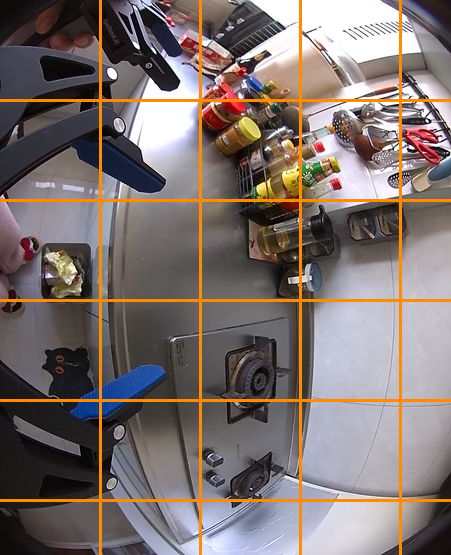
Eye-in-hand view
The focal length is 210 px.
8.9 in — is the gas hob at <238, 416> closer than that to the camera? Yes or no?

No.

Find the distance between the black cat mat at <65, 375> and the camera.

30.2 in, roughly.

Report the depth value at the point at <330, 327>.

The point at <330, 327> sits about 24.2 in away.

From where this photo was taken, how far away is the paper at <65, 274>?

Approximately 23.3 in.

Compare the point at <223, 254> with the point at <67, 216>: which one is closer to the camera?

The point at <223, 254> is in front.

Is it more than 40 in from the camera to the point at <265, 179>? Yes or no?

No.

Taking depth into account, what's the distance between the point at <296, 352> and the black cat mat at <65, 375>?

Estimated: 42.1 in.

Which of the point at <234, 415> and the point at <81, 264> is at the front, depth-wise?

That's the point at <234, 415>.

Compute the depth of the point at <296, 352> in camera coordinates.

26.3 in from the camera.

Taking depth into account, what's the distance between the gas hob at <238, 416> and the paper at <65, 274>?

It comes to 27.5 in.

